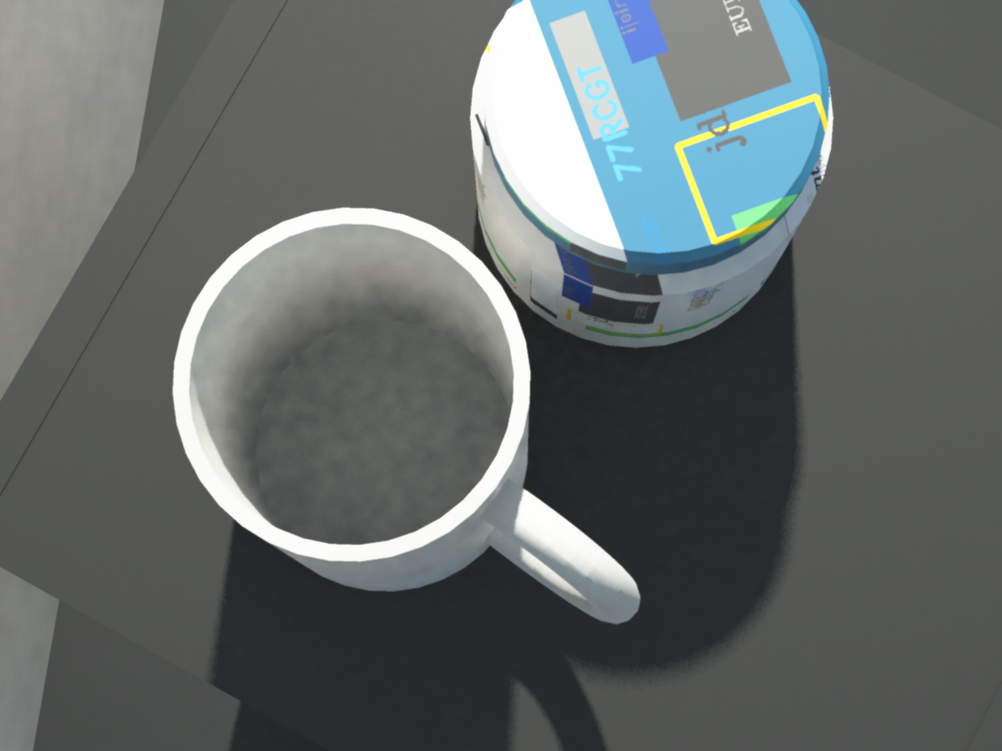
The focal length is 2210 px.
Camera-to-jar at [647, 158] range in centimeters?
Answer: 45.3 centimetres
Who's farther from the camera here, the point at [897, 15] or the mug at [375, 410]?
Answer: The point at [897, 15]
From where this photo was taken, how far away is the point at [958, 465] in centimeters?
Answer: 53.8 centimetres
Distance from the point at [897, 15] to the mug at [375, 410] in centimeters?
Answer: 80.5 centimetres
